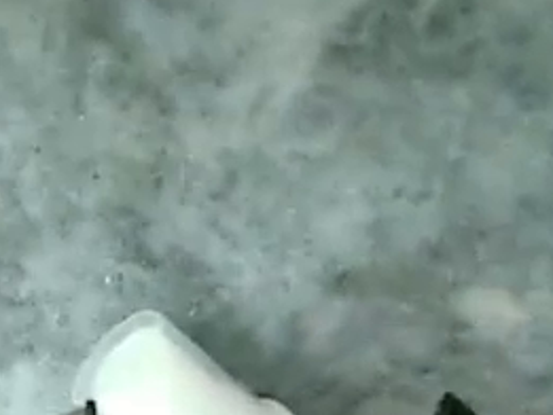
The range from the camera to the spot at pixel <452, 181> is 5.2 in.
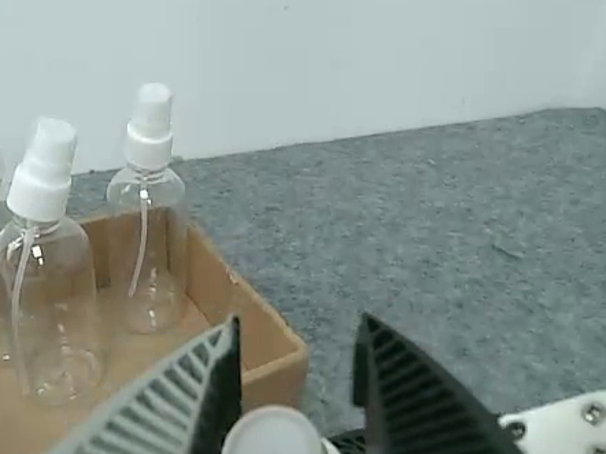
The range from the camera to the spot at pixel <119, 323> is 17.7 in.
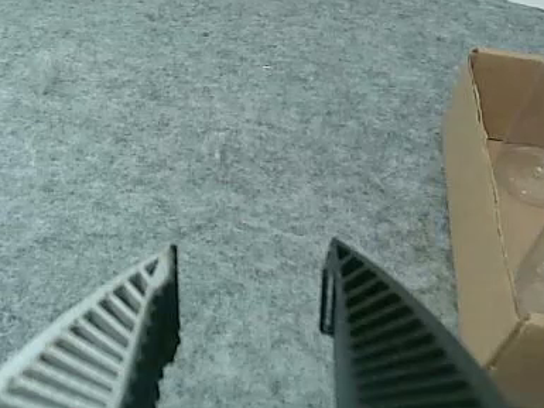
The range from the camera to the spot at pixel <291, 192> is 12.9 in.
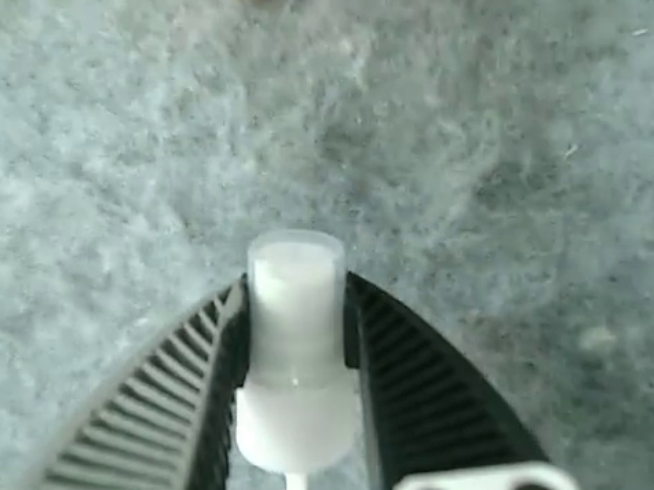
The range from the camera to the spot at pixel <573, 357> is 5.5 in.
